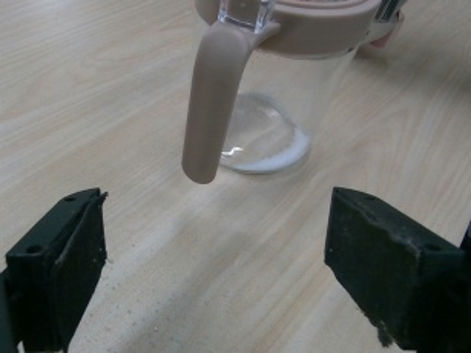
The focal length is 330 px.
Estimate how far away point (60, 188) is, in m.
0.174
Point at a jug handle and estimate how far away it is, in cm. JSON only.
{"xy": [229, 42], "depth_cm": 11.2}
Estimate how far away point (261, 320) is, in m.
0.141
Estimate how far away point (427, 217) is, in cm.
18.2
